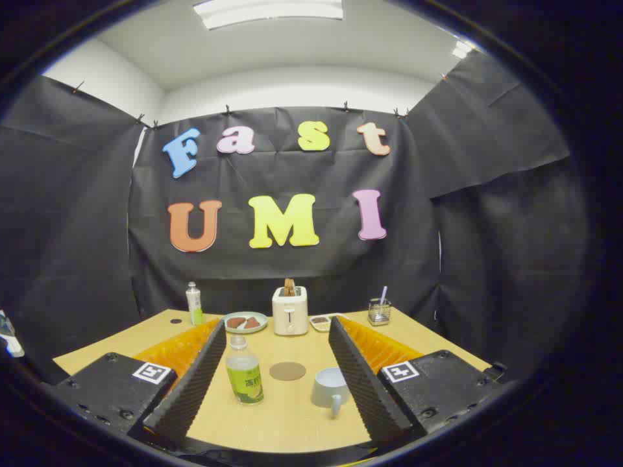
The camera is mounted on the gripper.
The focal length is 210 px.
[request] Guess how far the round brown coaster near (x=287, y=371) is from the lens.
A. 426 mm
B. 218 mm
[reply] A
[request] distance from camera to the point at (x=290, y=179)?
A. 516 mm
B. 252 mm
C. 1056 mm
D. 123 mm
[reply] C
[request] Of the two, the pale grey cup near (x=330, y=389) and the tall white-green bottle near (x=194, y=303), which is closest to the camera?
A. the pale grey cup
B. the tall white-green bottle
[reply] A
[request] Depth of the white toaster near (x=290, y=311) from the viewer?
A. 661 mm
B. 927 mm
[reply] A
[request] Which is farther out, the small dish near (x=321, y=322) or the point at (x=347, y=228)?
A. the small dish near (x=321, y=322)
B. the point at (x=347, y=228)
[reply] B
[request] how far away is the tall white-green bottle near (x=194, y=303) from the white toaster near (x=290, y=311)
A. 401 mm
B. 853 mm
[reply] A
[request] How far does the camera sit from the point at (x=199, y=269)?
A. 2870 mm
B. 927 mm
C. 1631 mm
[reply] B
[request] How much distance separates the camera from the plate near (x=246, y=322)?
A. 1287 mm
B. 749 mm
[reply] B
